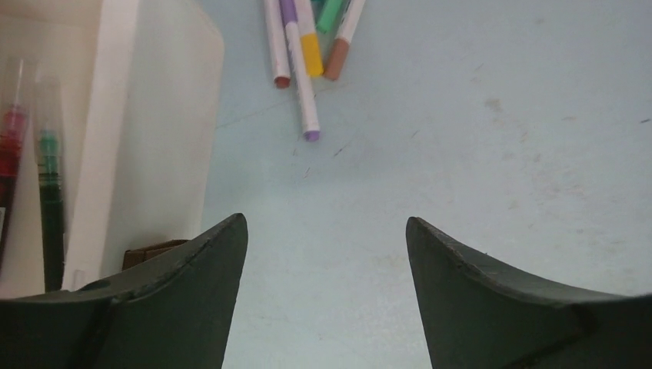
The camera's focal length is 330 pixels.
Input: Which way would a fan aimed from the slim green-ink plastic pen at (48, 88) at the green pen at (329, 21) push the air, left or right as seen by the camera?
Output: right
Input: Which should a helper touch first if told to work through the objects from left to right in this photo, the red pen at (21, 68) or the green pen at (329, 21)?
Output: the red pen
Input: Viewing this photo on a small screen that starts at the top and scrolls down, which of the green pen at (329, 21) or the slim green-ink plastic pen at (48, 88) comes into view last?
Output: the slim green-ink plastic pen
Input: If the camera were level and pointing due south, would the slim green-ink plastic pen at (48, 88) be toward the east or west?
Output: east
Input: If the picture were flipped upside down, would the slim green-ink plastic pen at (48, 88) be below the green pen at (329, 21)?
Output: no
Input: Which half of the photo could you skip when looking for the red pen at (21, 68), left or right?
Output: right
